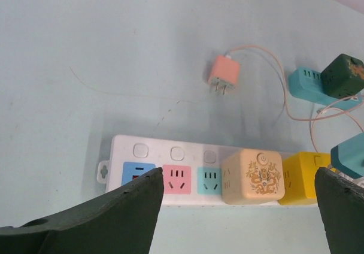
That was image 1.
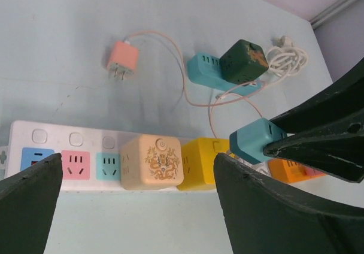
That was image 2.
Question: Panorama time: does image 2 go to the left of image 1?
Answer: no

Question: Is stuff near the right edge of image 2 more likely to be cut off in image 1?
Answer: yes

